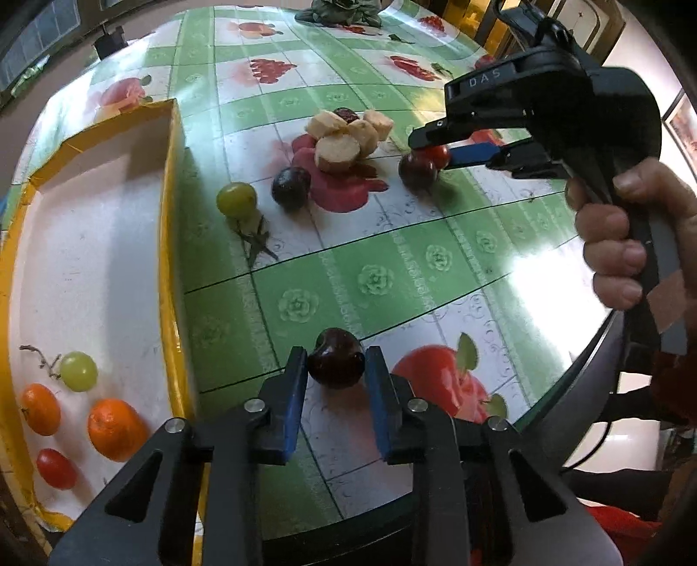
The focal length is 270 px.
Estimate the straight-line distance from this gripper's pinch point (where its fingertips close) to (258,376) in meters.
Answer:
0.043

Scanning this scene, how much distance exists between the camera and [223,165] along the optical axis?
17.9cm

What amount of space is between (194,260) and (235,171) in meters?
0.076

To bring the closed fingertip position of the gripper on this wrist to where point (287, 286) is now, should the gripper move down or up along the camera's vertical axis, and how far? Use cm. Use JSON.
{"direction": "up", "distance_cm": 3.4}

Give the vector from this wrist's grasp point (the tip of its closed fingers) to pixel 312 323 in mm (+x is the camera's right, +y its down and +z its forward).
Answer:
(-13, -14, 16)

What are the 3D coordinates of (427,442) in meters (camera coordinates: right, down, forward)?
(0.025, 0.043, 0.062)

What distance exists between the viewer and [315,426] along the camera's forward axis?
0.417 ft

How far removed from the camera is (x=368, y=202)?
0.592 feet

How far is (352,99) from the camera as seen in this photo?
0.749 feet

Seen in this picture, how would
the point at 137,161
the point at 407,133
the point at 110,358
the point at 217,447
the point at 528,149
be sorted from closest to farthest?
the point at 217,447, the point at 110,358, the point at 528,149, the point at 137,161, the point at 407,133

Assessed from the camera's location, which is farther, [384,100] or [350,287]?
[384,100]

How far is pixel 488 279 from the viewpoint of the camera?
173 millimetres

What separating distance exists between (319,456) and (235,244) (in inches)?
5.21

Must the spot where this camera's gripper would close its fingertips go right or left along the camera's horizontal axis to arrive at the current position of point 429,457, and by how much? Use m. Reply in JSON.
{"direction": "right", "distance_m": 0.025}

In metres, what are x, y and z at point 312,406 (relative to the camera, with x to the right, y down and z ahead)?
(-0.012, 0.064, 0.131)

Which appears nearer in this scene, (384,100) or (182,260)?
(182,260)

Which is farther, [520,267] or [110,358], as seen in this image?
[520,267]

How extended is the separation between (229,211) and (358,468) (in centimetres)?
16.7

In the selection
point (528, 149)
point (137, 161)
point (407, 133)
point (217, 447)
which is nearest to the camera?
point (217, 447)

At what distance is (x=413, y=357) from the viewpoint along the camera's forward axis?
0.481 ft

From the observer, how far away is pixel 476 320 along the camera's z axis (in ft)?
0.525

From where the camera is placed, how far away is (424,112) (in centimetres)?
23.9

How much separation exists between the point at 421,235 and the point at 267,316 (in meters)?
0.115

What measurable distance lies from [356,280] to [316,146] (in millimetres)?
106

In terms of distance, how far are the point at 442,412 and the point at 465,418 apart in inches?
3.50

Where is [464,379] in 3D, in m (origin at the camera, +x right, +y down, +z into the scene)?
(0.080, 0.058, 0.145)

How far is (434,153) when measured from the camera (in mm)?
175
